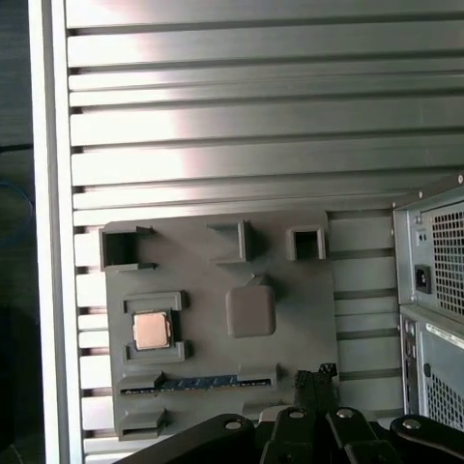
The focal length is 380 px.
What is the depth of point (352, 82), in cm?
38.7
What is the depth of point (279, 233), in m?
0.37
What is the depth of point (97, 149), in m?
0.38
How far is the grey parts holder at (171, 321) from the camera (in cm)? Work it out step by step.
Physical size ≈ 21.7 cm
Edge pixels: (109, 331), (333, 315)
Apparent size = √((333 − 109)² + (331 − 315)²) = 225 px
Distance from the camera = focal length × physical size ÷ apparent size = 380 × 21.7 ÷ 225 = 36.6 cm
